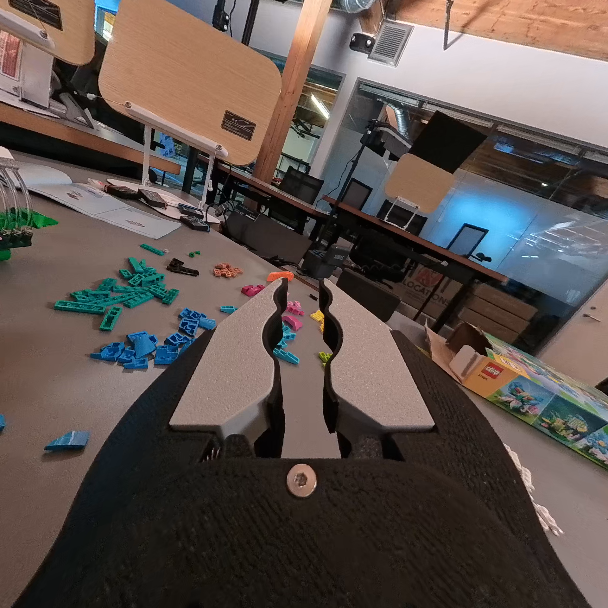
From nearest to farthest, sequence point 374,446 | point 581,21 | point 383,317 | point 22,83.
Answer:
point 374,446, point 383,317, point 22,83, point 581,21

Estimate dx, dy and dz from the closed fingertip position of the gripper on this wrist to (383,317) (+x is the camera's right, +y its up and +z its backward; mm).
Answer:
(159, -41, -355)

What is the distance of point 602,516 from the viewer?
257 mm

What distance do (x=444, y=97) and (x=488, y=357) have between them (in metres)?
4.03

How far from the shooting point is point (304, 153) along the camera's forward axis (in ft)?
13.53

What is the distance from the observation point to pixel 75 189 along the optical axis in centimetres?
43.8

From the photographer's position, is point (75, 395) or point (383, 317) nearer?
point (75, 395)

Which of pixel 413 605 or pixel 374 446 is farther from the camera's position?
pixel 374 446

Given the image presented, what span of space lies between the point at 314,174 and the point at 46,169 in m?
3.98

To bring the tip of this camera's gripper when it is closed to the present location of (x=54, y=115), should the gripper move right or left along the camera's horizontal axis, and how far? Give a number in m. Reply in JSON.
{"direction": "left", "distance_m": 0.578}

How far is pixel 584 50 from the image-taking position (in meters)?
2.51

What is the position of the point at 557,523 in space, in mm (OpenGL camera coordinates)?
(225, -194, -226)

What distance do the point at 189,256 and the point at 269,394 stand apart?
0.39 metres

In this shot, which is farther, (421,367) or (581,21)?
(581,21)

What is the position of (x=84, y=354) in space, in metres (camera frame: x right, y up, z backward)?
(-0.157, -0.036, -0.182)

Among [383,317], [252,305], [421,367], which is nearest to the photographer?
[421,367]

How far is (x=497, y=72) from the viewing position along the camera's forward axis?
285.9cm

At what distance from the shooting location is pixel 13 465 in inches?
4.67

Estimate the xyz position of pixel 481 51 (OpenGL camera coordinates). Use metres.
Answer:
(2.007, 2.851, -2.880)

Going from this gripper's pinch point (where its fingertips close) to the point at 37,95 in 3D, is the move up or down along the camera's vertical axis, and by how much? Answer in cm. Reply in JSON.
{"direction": "up", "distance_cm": 45.8}

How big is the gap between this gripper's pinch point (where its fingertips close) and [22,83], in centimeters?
88.6

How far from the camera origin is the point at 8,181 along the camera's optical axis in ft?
0.66

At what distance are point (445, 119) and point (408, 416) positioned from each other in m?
1.62

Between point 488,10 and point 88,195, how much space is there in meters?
4.43

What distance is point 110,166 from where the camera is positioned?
0.68m

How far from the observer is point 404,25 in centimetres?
309.8

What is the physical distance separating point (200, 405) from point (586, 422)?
0.51 meters
